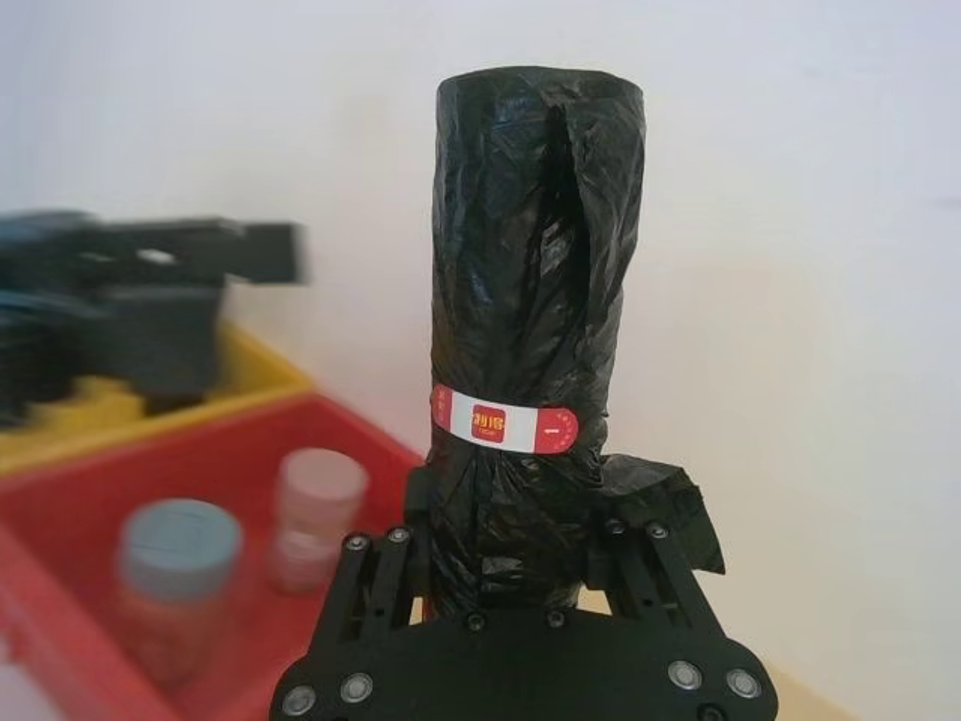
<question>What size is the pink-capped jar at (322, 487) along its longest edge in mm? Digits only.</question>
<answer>84</answer>
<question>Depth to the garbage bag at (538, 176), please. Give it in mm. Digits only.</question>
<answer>103</answer>
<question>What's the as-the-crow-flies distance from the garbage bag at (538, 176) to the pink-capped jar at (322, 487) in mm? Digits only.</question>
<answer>282</answer>
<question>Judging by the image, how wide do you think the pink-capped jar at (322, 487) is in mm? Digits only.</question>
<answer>43</answer>
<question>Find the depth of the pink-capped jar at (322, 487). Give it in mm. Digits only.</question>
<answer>343</answer>
